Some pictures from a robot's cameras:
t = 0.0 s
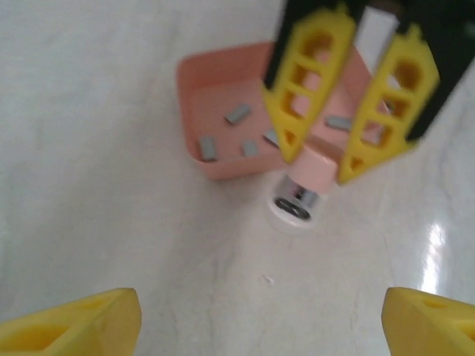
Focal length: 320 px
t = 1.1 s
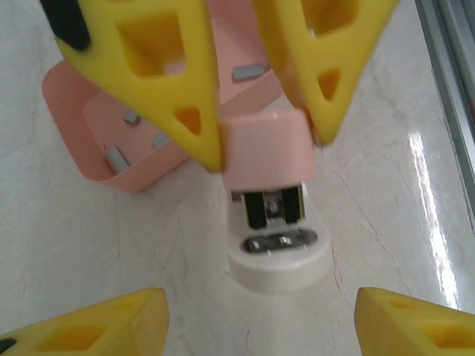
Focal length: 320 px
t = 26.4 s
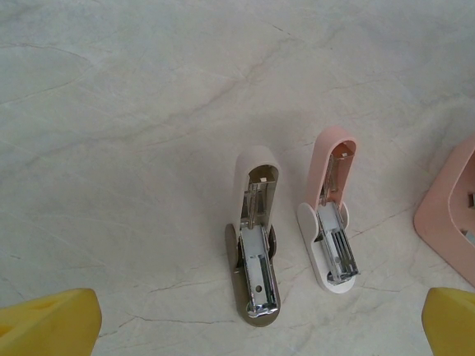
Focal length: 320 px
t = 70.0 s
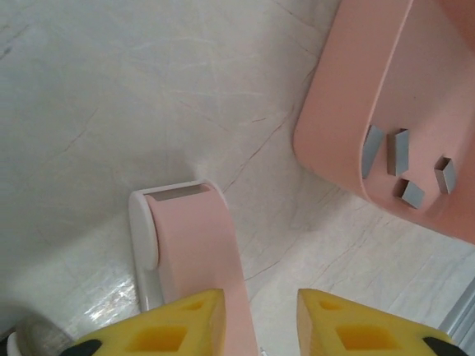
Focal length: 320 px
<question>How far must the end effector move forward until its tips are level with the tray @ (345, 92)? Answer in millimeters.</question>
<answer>55</answer>
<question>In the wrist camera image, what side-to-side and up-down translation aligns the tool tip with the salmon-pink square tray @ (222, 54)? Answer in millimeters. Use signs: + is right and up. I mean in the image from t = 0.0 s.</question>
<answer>[-38, 46]</answer>
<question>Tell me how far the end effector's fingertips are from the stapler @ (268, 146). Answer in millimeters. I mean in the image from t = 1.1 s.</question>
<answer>51</answer>
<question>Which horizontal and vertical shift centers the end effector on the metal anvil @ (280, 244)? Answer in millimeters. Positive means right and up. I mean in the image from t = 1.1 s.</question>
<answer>[4, 25]</answer>
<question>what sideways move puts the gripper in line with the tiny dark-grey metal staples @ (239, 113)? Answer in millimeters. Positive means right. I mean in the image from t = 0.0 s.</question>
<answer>-20</answer>
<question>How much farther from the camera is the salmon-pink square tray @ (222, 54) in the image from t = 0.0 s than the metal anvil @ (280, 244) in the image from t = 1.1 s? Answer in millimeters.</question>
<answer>250</answer>
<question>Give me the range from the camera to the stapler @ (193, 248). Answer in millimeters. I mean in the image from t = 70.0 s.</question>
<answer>92</answer>
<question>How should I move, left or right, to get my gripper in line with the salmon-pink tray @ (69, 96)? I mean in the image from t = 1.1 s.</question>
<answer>left</answer>
